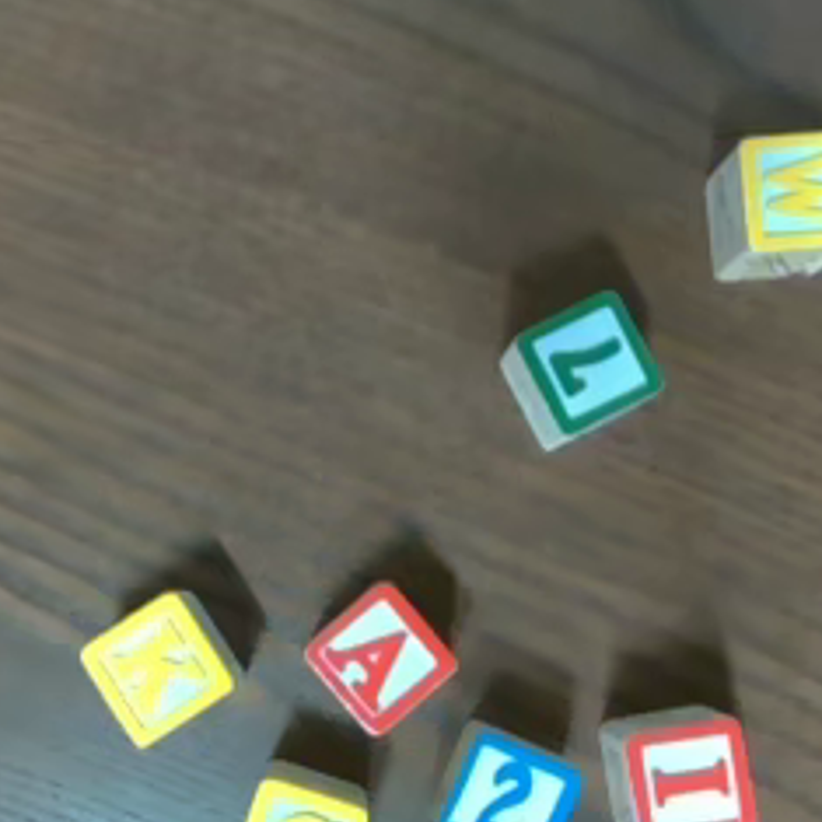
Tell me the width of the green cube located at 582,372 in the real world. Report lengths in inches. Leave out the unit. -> 1.4
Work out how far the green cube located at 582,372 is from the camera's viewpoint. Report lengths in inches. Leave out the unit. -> 11.6
